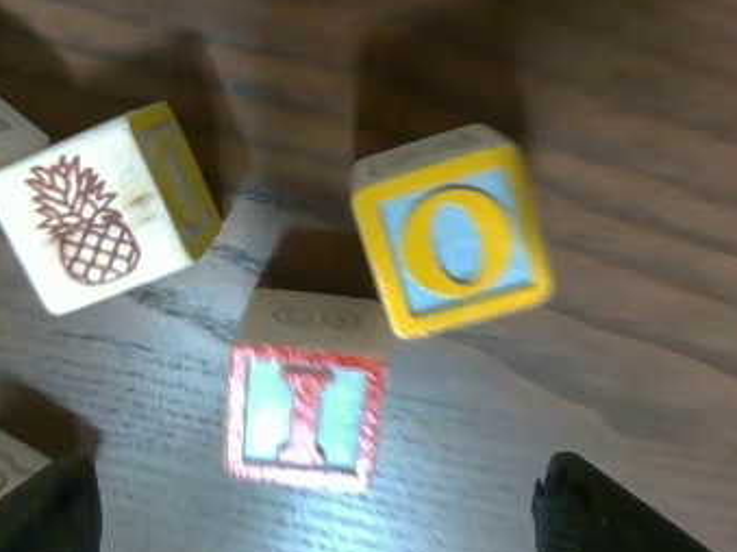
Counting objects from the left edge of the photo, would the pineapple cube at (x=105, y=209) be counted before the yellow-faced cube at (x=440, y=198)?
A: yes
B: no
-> A
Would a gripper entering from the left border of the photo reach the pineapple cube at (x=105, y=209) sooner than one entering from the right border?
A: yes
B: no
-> A
